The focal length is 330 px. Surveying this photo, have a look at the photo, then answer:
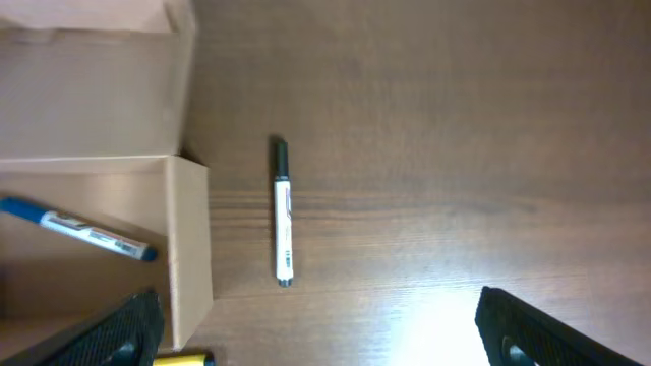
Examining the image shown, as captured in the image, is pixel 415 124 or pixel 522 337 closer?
pixel 522 337

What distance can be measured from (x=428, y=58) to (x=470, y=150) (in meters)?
0.109

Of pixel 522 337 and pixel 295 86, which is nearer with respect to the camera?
pixel 522 337

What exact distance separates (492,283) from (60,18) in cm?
47.7

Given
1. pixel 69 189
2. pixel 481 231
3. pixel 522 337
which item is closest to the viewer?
pixel 522 337

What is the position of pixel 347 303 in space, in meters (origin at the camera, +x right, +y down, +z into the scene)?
(0.025, 0.124, 0.335)

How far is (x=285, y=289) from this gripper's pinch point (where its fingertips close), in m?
0.248

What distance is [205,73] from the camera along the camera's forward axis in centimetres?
32.6

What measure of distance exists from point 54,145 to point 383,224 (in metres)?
0.279

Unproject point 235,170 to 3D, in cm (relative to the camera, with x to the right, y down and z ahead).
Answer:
(-8.6, -1.1, 32.7)

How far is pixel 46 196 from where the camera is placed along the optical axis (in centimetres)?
30.5

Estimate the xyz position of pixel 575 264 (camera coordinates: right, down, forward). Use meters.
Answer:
(0.281, 0.092, 0.363)

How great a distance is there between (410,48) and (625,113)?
0.860 ft

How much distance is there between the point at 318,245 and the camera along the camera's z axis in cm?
33.3

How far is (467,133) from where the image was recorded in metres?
0.353

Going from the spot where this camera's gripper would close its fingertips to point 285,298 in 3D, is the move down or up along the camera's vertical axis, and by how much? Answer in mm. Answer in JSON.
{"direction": "down", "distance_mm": 81}

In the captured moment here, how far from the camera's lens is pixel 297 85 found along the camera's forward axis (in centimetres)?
33.5

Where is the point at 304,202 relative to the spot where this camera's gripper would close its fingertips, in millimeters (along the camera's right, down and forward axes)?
(-18, -14, 238)

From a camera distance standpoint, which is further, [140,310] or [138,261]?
[138,261]

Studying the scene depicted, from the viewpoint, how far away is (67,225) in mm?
300

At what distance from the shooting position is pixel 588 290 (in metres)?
0.364

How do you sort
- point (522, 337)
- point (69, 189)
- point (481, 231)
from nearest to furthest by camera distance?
1. point (522, 337)
2. point (69, 189)
3. point (481, 231)

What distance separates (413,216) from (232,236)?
0.185 meters

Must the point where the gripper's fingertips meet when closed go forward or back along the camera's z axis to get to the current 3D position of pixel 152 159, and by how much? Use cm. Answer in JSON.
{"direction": "forward", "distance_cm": 13.0}

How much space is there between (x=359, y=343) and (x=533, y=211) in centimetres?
23.5

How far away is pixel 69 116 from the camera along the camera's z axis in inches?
8.86

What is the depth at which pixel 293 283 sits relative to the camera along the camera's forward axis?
0.330 meters
